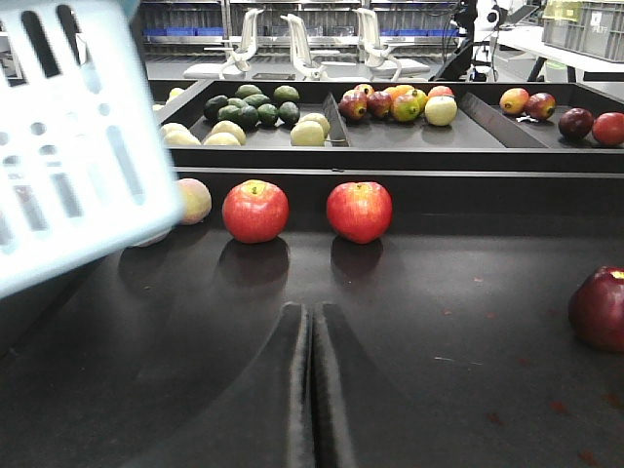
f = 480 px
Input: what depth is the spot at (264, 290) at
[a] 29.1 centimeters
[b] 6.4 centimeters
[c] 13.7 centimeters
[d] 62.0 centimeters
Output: [d] 62.0 centimeters
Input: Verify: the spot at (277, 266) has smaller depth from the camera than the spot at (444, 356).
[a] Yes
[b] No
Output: [b] No
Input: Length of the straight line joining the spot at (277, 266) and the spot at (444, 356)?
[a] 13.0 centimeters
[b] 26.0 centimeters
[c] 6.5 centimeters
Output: [b] 26.0 centimeters
